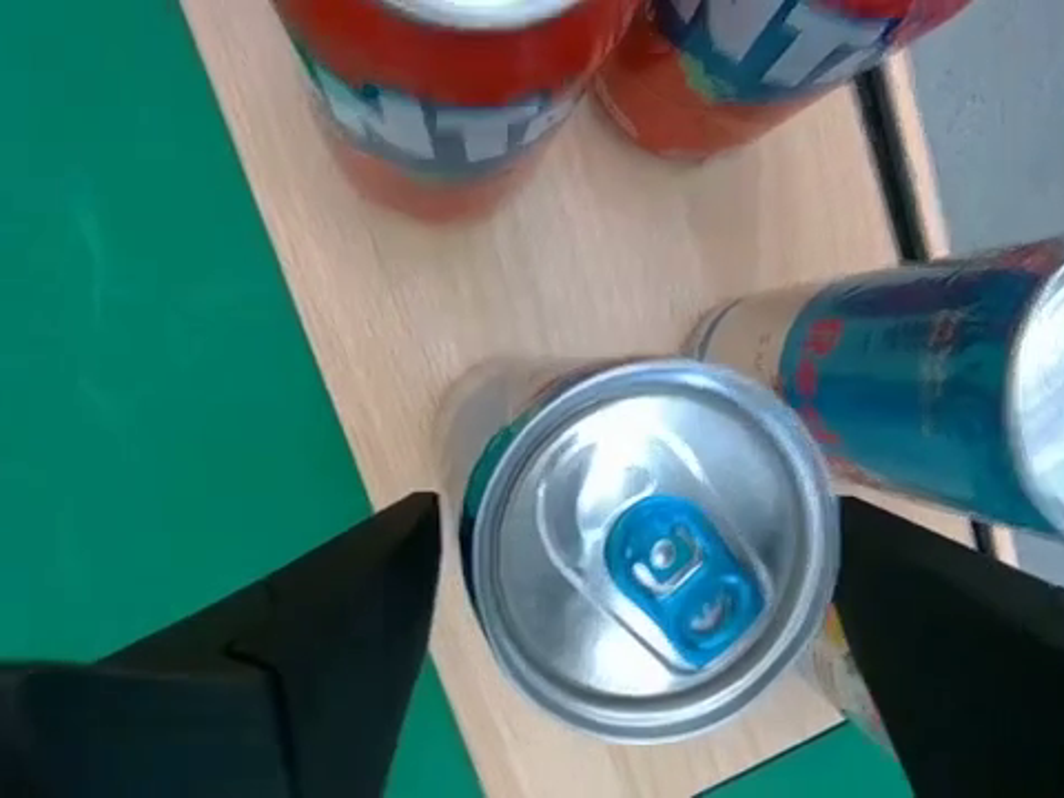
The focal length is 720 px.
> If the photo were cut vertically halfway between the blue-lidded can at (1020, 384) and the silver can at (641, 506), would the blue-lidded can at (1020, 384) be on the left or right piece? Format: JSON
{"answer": "right"}
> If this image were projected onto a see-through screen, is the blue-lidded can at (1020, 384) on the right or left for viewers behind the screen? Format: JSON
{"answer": "left"}
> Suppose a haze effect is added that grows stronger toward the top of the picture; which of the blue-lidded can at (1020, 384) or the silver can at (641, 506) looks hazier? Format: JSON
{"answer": "the blue-lidded can"}
